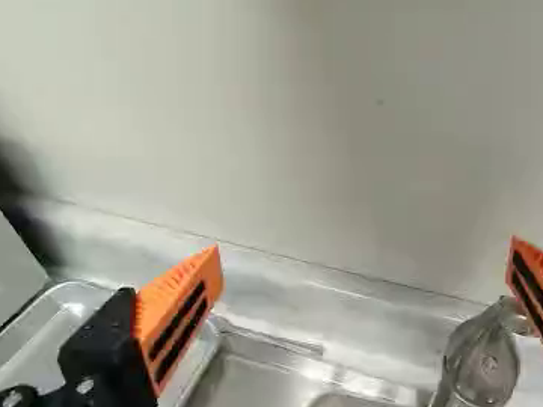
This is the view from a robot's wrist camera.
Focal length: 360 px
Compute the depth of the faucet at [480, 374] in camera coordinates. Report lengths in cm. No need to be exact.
Depth: 21 centimeters.
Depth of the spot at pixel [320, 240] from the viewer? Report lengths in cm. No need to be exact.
Maybe 37 centimeters.
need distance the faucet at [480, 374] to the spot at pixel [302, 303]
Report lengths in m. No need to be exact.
It's about 0.22 meters.
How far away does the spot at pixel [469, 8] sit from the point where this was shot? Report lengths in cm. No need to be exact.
Maybe 18 centimeters.
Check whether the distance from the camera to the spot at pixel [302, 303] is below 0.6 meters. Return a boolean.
true
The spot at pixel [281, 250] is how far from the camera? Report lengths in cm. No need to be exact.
It's 41 centimeters away.
